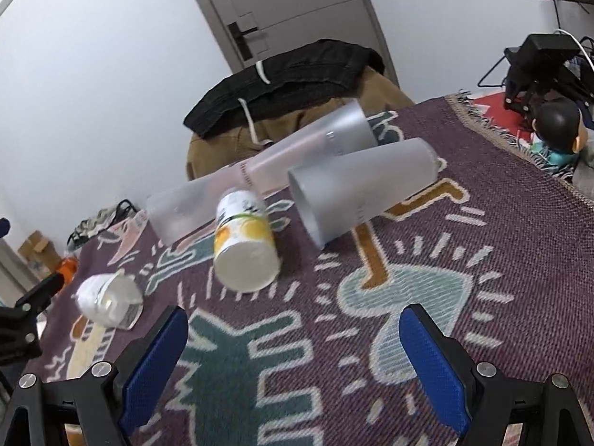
### If you packed items into a bag while scanning the picture left to right, would the frosted cup at [337, 194] go in after the white-wrapped cup at [246, 262]?
yes

### Horizontally in the camera view, the space between the frosted cup at [337, 194] and the white-wrapped cup at [246, 262] lies on which side of the frosted cup at [337, 194], left or right?
left

